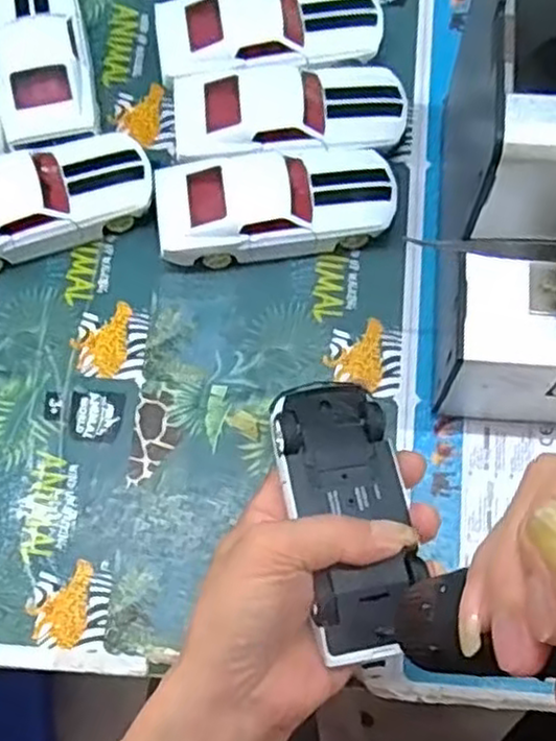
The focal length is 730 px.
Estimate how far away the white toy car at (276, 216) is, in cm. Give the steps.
Endpoints: (157, 222), (398, 185)
Actual span ~ 13.4 cm
Span in pixels = sqrt((398 - 157)**2 + (222 - 185)**2) = 244 px
Distance from the camera = focal length * actual span / span in pixels = 730 * 13.4 / 244 = 40.1 cm
